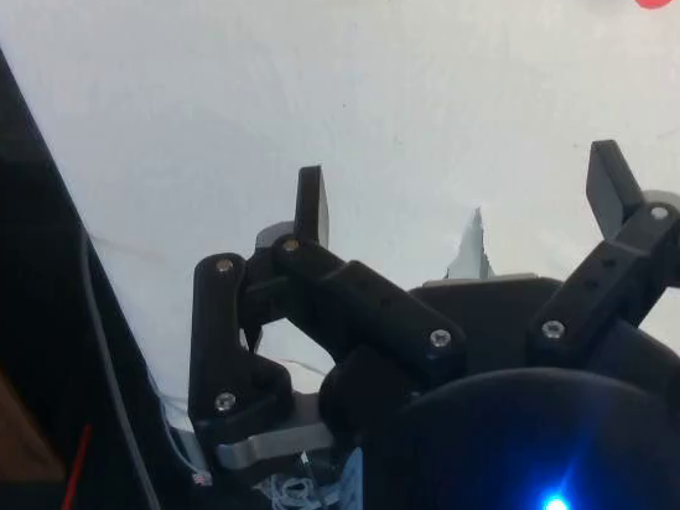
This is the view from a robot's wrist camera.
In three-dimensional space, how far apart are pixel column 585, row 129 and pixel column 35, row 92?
About 0.449 m, straight-line.
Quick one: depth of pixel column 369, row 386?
Looks like 0.137 m.
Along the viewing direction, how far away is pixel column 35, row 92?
It's about 0.622 m away.
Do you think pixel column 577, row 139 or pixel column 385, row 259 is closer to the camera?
Pixel column 577, row 139, it seems.
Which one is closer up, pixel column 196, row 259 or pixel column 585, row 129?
Going with pixel column 585, row 129.
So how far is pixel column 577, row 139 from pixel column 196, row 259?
I get 0.379 m.
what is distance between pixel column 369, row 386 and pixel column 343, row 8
approx 0.467 m
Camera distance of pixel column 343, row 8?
0.557 m.
